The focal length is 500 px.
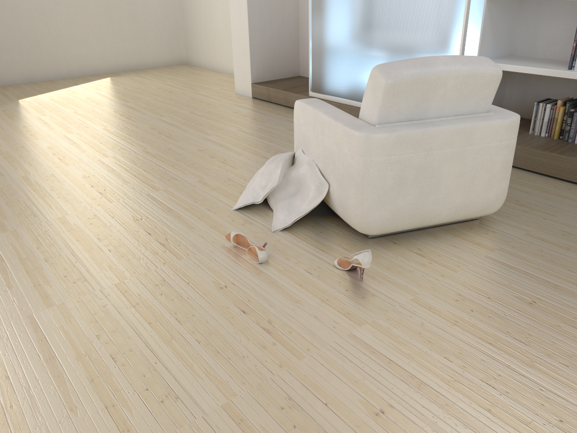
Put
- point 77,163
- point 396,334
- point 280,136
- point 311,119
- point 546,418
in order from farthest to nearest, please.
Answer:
point 280,136, point 77,163, point 311,119, point 396,334, point 546,418

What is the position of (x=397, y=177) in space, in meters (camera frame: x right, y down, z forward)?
(0.50, -0.18, 2.31)

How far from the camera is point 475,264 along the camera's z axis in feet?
7.51

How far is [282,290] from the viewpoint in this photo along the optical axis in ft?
6.99

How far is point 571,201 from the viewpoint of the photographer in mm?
2903

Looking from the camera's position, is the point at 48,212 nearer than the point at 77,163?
Yes

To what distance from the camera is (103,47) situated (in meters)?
7.41

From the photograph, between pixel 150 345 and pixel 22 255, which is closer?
pixel 150 345

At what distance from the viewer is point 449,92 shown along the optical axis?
2.32 metres

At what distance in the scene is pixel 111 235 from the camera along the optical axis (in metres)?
2.63

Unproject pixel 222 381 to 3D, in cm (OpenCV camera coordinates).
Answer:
(-22, 54, 165)

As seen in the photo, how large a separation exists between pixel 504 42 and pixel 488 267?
7.64 ft

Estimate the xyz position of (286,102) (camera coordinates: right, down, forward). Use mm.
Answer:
(-21, -1190, 5237)

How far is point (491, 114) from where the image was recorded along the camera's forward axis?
2.46 meters

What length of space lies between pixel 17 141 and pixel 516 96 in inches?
165

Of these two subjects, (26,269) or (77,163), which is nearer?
(26,269)

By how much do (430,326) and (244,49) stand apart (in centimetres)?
445

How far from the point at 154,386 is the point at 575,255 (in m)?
1.95

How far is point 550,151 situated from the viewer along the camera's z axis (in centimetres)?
322

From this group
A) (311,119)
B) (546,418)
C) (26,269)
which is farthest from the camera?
(311,119)

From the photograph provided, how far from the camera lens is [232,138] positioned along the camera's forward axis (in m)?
4.22

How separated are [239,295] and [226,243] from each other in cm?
48

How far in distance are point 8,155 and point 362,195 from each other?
3.03m
